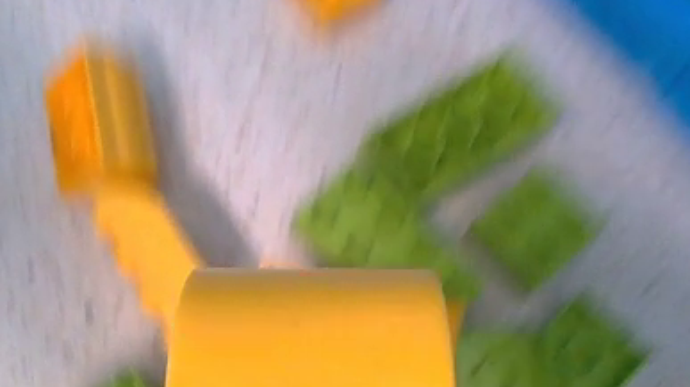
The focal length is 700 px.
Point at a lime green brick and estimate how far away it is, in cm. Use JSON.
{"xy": [471, 123], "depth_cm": 24.5}
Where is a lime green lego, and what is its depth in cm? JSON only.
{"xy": [535, 229], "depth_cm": 23.8}
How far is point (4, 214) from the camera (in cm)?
26.3
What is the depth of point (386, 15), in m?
0.280
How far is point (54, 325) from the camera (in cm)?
25.2
